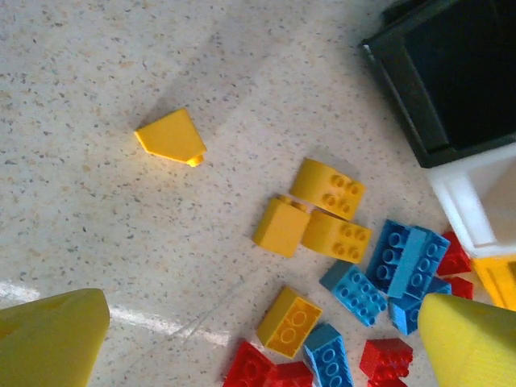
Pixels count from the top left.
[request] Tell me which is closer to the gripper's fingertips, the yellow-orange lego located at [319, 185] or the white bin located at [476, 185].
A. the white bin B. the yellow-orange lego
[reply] B
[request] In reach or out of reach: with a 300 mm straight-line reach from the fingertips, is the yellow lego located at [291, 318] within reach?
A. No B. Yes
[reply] B
